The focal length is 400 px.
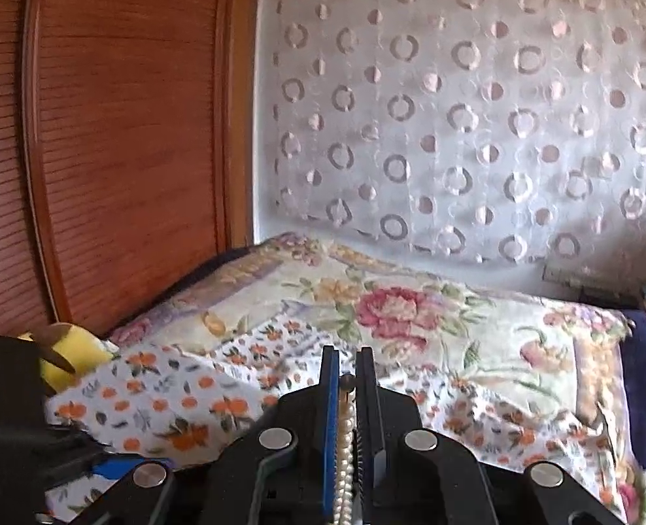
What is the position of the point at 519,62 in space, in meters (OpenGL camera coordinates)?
(0.931, 0.968, -1.597)

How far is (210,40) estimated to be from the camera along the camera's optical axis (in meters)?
1.171

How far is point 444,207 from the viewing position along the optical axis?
203.8 centimetres

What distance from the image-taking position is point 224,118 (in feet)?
4.371

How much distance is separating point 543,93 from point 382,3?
94.3 cm

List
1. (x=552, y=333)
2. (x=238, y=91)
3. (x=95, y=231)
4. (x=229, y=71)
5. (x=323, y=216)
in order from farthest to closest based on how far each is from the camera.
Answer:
(x=323, y=216), (x=238, y=91), (x=229, y=71), (x=552, y=333), (x=95, y=231)

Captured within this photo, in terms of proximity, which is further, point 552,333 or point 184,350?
point 552,333

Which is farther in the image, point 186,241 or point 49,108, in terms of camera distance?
point 186,241

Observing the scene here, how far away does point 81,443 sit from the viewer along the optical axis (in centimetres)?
21.9

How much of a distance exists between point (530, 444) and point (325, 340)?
0.599 meters

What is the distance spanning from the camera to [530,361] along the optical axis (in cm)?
95.2

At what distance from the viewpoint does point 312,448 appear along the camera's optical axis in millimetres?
80

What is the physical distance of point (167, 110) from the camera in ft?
3.614

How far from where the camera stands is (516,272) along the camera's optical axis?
6.478ft

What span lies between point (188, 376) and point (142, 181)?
78.0 cm

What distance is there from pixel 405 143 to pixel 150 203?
1367 millimetres

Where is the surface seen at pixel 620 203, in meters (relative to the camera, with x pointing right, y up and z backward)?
(1.457, 0.294, -1.570)

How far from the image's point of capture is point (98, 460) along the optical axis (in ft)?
0.700

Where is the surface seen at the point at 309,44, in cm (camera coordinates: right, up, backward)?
(-9.0, 122.2, -202.5)

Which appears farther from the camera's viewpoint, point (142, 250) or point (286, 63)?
point (286, 63)

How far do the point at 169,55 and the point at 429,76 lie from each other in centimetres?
131.0

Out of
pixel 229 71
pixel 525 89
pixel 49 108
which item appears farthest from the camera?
pixel 525 89

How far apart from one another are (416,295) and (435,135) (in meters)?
1.027
